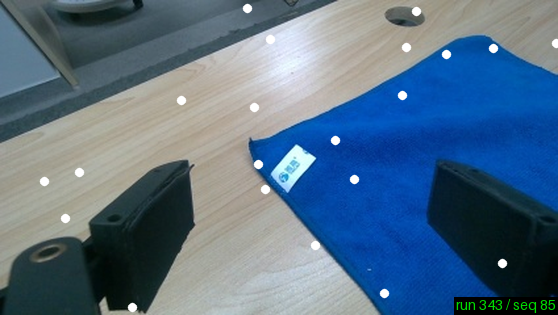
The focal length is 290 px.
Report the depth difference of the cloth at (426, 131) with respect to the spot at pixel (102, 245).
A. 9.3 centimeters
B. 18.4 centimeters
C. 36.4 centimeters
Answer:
B
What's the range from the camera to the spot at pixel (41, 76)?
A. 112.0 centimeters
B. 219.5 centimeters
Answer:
A
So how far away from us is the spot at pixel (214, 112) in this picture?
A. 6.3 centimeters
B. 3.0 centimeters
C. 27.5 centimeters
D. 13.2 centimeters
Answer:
C
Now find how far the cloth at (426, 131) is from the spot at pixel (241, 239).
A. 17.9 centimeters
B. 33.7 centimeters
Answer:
A
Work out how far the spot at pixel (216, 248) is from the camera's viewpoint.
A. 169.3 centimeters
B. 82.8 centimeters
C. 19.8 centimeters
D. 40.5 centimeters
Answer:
C
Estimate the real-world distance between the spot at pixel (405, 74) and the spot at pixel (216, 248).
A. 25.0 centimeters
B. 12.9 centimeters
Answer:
A
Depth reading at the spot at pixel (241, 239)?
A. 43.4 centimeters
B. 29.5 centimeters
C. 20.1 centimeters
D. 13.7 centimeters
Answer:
C
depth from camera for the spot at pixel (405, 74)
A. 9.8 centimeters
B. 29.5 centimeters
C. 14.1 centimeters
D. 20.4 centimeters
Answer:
B
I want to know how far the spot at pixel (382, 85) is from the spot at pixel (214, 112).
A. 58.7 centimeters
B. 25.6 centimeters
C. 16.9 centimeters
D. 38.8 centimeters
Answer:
C
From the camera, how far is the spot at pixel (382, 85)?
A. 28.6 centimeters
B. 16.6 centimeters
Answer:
A
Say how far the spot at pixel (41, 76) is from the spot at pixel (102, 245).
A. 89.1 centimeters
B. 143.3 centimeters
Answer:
B
